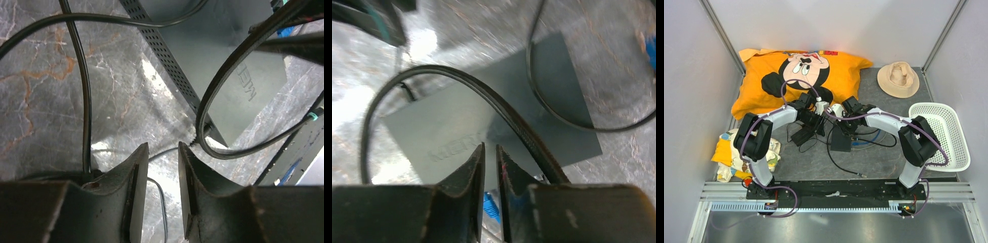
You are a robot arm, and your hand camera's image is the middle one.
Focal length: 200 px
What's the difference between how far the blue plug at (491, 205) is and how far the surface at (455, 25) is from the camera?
0.037 m behind.
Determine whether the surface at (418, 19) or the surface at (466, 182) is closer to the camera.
That would be the surface at (466, 182).
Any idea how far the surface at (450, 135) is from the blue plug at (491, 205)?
About 0.085 m apart.
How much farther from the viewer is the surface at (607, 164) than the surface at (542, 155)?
Around 0.106 m, I think.
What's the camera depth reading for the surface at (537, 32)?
Close to 0.153 m.
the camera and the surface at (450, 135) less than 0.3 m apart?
Yes
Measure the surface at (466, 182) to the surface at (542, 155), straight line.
Around 0.032 m, point to point.
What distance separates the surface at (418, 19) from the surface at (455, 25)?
roughly 0.031 m
